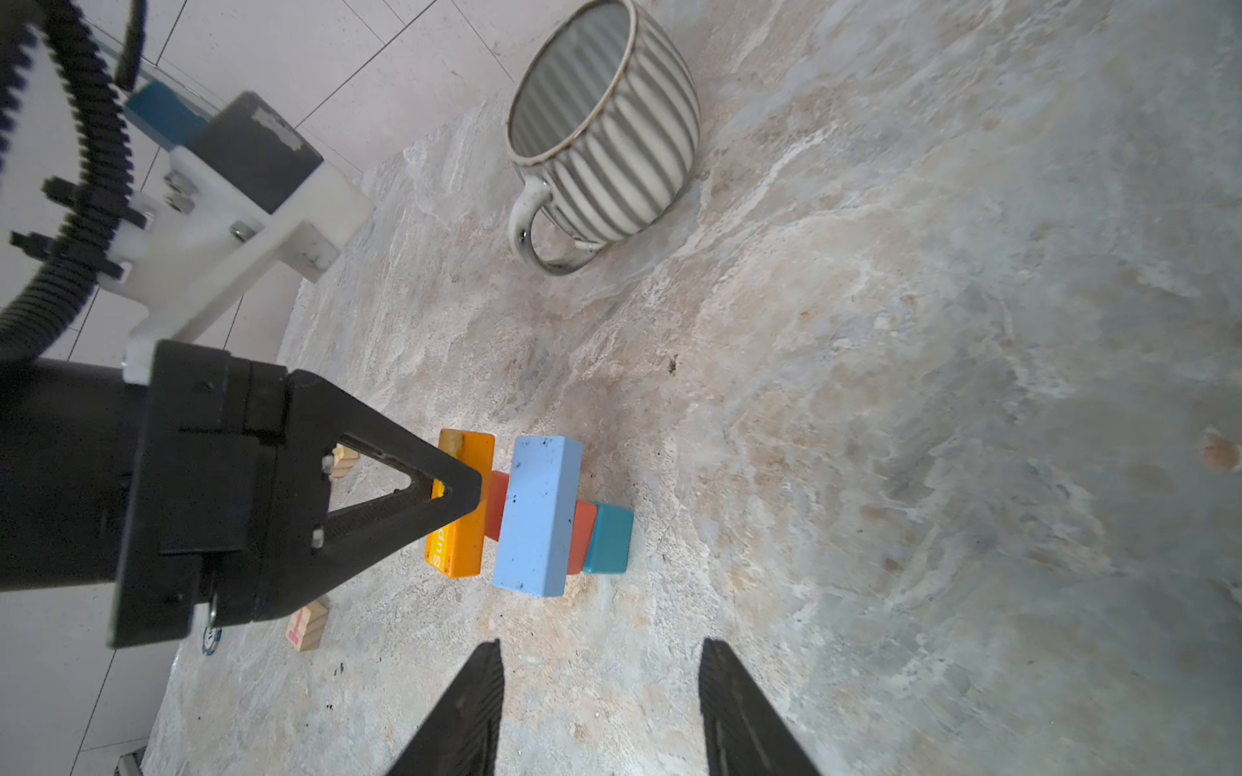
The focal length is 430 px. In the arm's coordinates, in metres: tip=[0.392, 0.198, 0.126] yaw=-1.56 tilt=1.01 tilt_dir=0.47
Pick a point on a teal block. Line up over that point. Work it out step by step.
Teal block: at (614, 521)
Going straight down, the gripper lands at: (748, 641)
Error right in the image ≈ -0.050 m
Error up in the image ≈ 0.048 m
Image right, in the arm's axes = (cos(yaw), sin(yaw)) = (cos(-1.56), sin(-1.56)) = (0.011, -1.000)
Image up, in the arm's axes = (-sin(yaw), cos(yaw)) = (1.000, 0.011)
Move = error right × image right + error up × image up = -0.050 × (0.011, -1.000) + 0.048 × (1.000, 0.011) = (0.047, 0.051) m
Goal = tip + move = (0.392, 0.198) + (0.047, 0.051) = (0.439, 0.249) m
Length of the move = √(0.047² + 0.051²) = 0.069 m
Lined up before the move (within 0.02 m)? 0.069 ≥ 0.02, so no
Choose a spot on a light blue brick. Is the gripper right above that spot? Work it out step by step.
Light blue brick: at (537, 526)
Going straight down, the gripper lands at: (748, 641)
Error right in the image ≈ -0.060 m
Error up in the image ≈ 0.041 m
Image right, in the arm's axes = (cos(yaw), sin(yaw)) = (cos(-1.56), sin(-1.56)) = (0.011, -1.000)
Image up, in the arm's axes = (-sin(yaw), cos(yaw)) = (1.000, 0.011)
Move = error right × image right + error up × image up = -0.060 × (0.011, -1.000) + 0.041 × (1.000, 0.011) = (0.040, 0.060) m
Goal = tip + move = (0.392, 0.198) + (0.040, 0.060) = (0.432, 0.258) m
Length of the move = √(0.040² + 0.060²) = 0.072 m
Lined up (within 0.02 m)? 0.072 ≥ 0.02, so no
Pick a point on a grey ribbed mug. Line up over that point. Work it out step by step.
Grey ribbed mug: at (601, 127)
Going straight down, the gripper lands at: (748, 641)
Error right in the image ≈ -0.013 m
Error up in the image ≈ 0.202 m
Image right, in the arm's axes = (cos(yaw), sin(yaw)) = (cos(-1.56), sin(-1.56)) = (0.011, -1.000)
Image up, in the arm's axes = (-sin(yaw), cos(yaw)) = (1.000, 0.011)
Move = error right × image right + error up × image up = -0.013 × (0.011, -1.000) + 0.202 × (1.000, 0.011) = (0.202, 0.015) m
Goal = tip + move = (0.392, 0.198) + (0.202, 0.015) = (0.594, 0.213) m
Length of the move = √(0.202² + 0.015²) = 0.203 m
Lined up before the move (within 0.02 m)? 0.203 ≥ 0.02, so no
